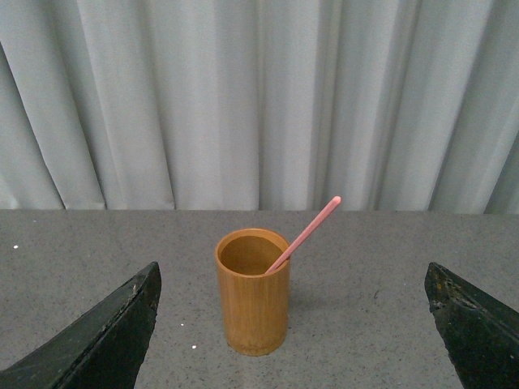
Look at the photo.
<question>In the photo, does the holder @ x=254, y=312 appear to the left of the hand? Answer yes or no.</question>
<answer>Yes</answer>
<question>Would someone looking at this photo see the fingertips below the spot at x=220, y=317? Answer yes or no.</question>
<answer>No</answer>
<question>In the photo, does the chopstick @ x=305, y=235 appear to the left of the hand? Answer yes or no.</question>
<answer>No</answer>
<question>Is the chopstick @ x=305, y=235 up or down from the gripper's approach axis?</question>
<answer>Down</answer>
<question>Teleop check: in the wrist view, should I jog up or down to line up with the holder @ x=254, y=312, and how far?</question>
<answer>Down: 8.1 inches</answer>
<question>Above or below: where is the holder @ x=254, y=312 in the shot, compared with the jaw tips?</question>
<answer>Below</answer>
